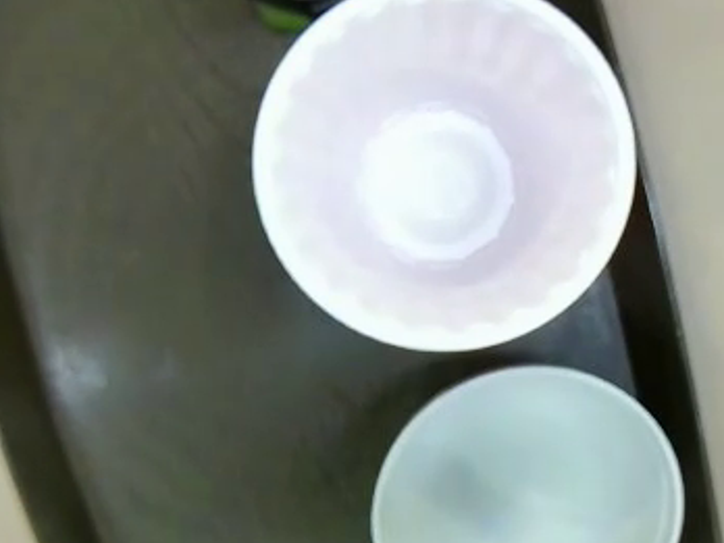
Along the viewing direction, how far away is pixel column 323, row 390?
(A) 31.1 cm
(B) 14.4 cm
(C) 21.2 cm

(A)

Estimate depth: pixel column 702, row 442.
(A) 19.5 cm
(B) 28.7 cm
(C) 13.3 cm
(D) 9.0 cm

(B)

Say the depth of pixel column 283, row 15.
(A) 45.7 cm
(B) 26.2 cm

(B)

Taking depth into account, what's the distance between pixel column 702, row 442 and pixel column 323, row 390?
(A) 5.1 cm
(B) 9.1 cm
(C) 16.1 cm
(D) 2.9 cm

(C)

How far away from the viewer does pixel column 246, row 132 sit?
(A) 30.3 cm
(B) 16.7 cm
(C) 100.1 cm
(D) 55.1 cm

(A)

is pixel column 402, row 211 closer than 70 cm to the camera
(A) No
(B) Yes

(B)

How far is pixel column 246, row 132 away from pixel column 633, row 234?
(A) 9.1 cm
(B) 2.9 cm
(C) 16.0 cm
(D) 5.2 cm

(C)

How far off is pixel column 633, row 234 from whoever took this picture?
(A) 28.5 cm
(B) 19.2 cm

(A)

